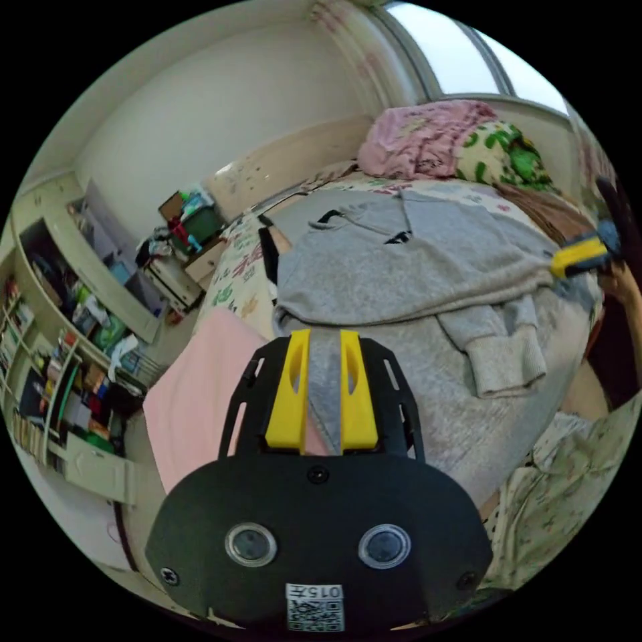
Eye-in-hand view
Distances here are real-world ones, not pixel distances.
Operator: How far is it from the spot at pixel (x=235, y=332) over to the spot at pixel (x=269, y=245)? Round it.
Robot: 22 in
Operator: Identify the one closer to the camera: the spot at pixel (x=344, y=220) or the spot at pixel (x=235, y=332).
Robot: the spot at pixel (x=235, y=332)
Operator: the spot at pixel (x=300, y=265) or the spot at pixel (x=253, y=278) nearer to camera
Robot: the spot at pixel (x=300, y=265)
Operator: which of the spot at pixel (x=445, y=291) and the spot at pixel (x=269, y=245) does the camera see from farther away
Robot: the spot at pixel (x=269, y=245)
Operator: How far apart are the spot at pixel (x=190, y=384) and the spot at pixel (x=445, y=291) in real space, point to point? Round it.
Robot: 20 in
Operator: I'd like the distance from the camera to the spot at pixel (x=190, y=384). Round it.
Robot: 12 in
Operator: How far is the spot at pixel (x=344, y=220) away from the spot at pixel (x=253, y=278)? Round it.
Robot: 15 in
